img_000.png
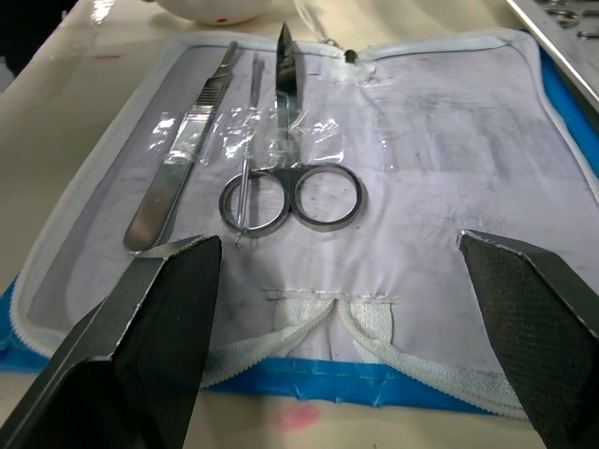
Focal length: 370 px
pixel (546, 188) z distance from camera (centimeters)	11
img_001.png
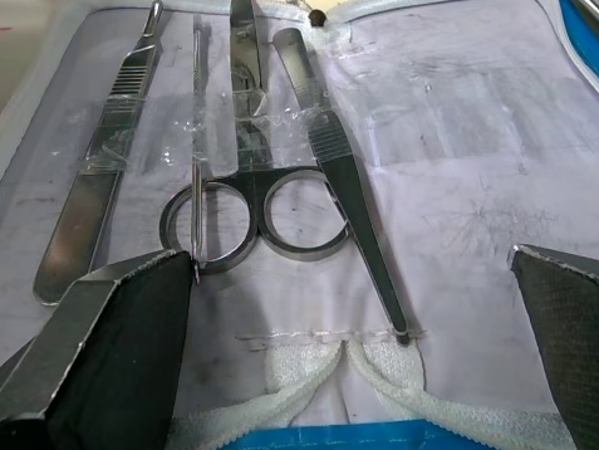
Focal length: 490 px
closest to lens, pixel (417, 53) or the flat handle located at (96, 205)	flat handle located at (96, 205)
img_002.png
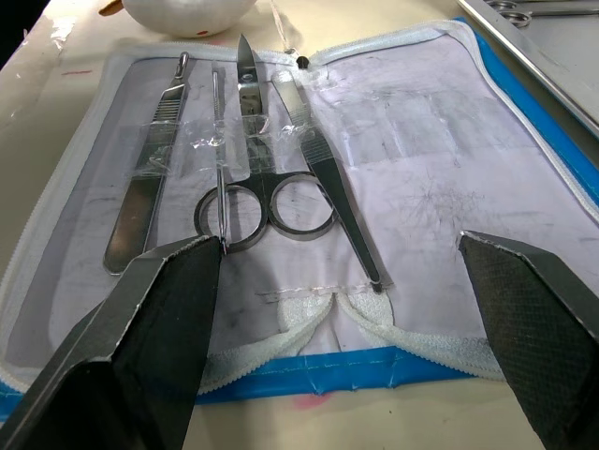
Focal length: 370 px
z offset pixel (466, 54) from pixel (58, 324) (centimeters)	7
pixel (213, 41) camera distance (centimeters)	20
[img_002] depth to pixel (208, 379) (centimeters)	8
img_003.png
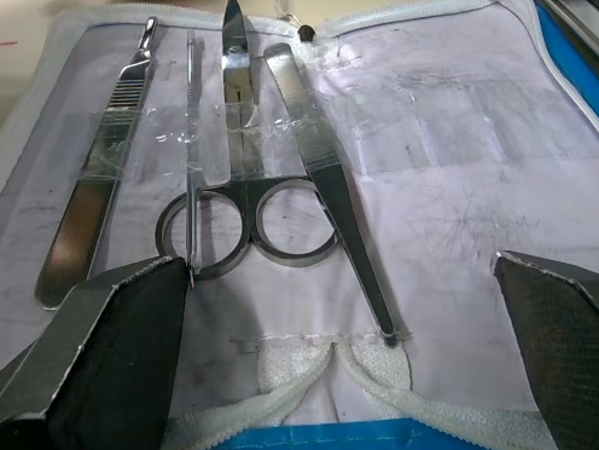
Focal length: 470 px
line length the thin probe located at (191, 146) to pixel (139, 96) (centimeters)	3
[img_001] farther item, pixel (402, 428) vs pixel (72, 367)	pixel (402, 428)
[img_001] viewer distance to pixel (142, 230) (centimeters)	11
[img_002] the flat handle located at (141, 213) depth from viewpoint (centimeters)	11
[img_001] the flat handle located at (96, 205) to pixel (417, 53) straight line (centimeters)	10
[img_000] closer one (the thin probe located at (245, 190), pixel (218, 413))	pixel (218, 413)
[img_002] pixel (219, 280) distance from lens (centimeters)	10
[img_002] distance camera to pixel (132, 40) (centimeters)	22
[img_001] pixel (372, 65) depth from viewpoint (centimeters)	14
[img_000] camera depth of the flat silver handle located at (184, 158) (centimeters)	13
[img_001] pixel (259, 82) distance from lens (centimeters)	14
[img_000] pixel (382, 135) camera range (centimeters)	13
